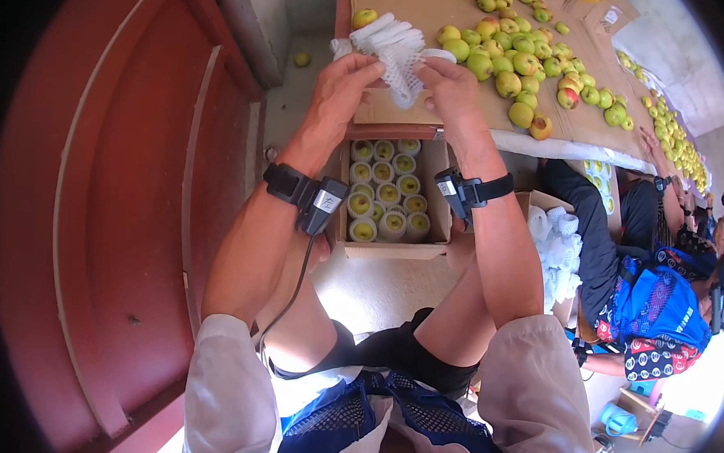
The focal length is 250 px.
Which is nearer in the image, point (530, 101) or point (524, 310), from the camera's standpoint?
point (524, 310)

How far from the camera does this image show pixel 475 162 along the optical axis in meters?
0.260

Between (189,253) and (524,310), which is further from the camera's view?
(189,253)

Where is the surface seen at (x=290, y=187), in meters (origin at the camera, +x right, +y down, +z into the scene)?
(-0.076, -0.041, 0.260)

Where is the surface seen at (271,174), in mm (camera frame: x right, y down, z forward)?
(-98, -56, 259)

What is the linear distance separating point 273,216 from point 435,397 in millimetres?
330

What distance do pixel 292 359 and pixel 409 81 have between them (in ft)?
1.541

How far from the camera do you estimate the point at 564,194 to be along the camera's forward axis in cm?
62.2

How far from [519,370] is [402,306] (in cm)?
61.9

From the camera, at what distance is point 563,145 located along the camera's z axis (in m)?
0.451

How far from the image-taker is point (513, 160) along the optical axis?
2.847 ft

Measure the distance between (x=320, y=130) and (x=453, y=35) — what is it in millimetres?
452

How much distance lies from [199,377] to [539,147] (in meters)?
0.713

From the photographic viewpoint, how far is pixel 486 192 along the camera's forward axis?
264mm

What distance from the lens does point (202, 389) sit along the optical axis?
0.172 m

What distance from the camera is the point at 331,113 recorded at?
25.5 cm

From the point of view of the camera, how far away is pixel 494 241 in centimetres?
27.8

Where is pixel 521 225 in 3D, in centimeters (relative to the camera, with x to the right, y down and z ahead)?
(18.9, -0.2, 25.8)

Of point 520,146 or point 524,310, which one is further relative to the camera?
point 520,146

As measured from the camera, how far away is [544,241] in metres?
0.614

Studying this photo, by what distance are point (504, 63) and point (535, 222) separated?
1.431ft
